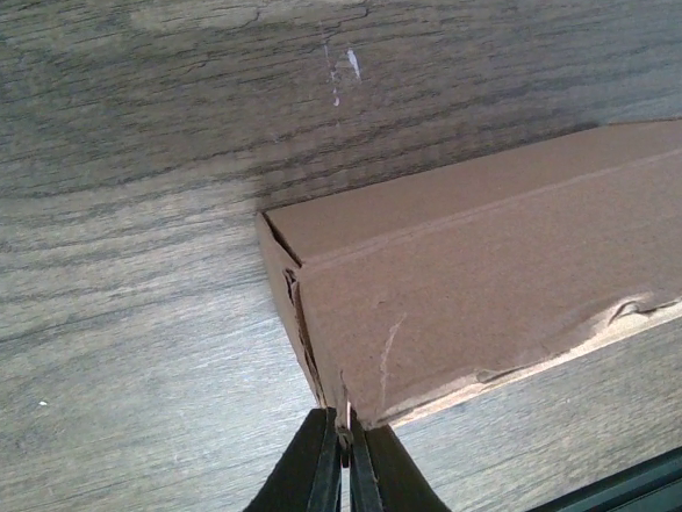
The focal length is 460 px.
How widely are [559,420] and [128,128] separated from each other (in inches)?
10.49

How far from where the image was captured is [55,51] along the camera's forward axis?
164 mm

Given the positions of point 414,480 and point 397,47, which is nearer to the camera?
point 414,480

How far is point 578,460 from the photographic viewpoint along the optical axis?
26.8cm

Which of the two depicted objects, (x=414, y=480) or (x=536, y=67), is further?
(x=536, y=67)

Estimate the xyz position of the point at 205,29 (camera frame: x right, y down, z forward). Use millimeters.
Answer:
(-52, -86, 175)

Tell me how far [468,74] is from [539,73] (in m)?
0.037

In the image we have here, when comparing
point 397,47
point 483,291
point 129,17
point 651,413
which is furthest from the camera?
point 651,413

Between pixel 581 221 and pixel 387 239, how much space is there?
0.052m

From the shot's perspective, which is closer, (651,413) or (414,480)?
(414,480)

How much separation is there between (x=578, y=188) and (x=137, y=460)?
20.5 centimetres

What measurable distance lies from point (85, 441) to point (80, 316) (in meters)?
0.056

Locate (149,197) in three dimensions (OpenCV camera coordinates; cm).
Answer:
(-7.6, -2.3, 18.1)

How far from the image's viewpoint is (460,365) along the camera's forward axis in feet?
0.284

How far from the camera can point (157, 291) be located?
0.188 metres

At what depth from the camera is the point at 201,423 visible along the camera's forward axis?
0.667 feet

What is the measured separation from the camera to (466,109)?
0.684 feet

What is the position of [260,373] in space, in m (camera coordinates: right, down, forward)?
(-0.036, 0.053, 0.206)

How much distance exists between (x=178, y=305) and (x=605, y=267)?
15.7cm

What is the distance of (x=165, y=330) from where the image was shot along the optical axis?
192 millimetres

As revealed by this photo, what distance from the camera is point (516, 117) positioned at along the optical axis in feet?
0.708

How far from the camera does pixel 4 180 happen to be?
0.167m

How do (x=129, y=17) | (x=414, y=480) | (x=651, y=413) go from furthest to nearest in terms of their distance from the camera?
1. (x=651, y=413)
2. (x=129, y=17)
3. (x=414, y=480)
